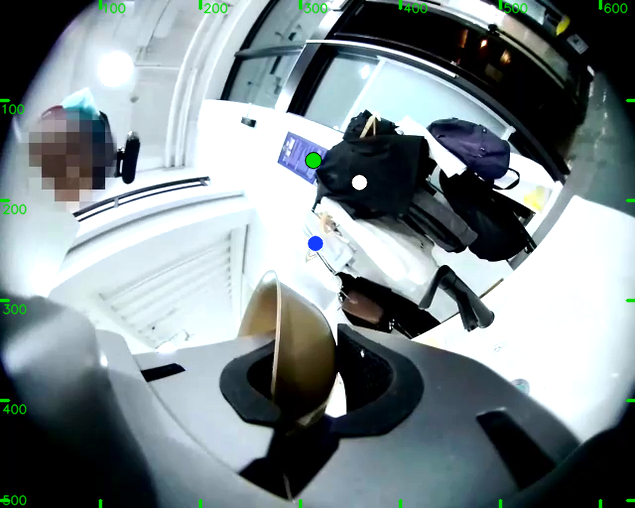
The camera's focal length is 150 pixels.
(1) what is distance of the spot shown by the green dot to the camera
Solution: 40.5in.
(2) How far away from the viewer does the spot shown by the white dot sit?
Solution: 23.7in.
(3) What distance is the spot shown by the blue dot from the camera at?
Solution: 37.9in.
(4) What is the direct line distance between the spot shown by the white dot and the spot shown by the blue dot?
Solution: 18.9in.
